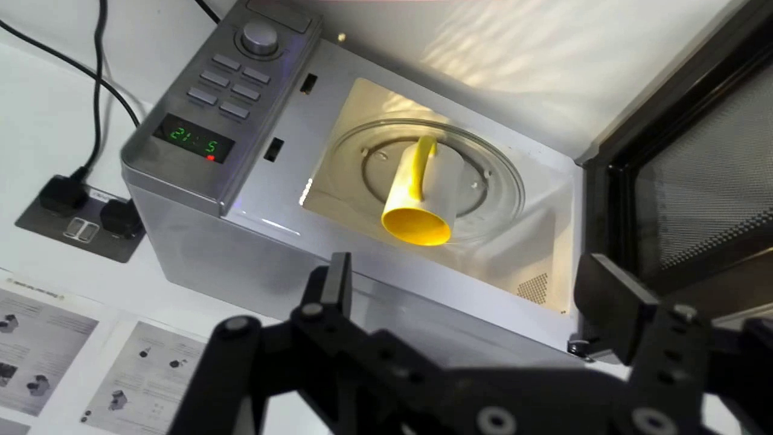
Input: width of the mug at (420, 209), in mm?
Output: 73
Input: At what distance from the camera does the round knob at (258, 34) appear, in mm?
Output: 368
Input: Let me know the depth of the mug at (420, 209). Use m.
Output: 0.430
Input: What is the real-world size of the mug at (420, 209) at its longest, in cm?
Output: 12.2
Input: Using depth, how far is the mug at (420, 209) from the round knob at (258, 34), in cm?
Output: 22.4
